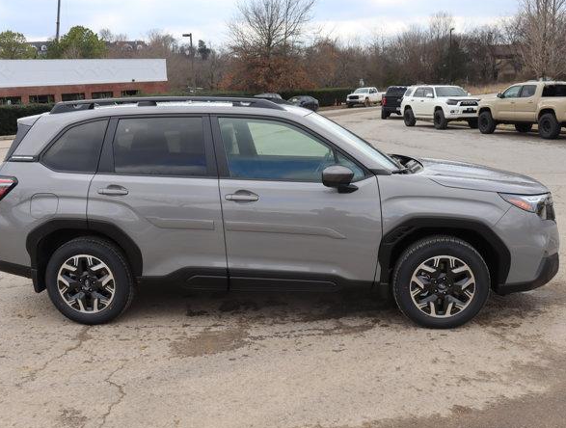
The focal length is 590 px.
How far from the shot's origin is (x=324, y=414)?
130 inches

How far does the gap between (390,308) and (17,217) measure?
3.06 m

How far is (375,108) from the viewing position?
48327mm

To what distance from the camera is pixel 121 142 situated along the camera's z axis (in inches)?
180

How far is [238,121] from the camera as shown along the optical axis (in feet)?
15.0

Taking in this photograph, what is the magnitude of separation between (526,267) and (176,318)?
8.89ft

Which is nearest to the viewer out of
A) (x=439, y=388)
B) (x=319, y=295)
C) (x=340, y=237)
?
(x=439, y=388)

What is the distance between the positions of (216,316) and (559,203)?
6557 millimetres

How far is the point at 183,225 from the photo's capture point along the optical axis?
438 cm

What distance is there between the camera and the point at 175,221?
4.38 m

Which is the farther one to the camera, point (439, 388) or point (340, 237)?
point (340, 237)

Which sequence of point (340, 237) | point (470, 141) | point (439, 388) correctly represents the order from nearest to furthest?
point (439, 388) → point (340, 237) → point (470, 141)

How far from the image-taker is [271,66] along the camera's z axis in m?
47.2

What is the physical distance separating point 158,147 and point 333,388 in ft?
7.33

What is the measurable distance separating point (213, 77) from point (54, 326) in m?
75.4

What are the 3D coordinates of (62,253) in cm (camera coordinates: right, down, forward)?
(-170, 30, 451)

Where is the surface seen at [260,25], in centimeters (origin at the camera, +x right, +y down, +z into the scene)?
(-179, -1519, 4765)

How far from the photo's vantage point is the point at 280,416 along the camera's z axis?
3291 mm

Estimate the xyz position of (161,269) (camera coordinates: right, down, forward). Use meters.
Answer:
(-0.92, 0.42, 4.48)

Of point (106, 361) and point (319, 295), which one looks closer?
point (106, 361)

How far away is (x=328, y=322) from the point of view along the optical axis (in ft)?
15.2

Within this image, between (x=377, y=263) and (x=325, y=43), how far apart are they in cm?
5068

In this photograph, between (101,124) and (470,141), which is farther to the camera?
(470,141)
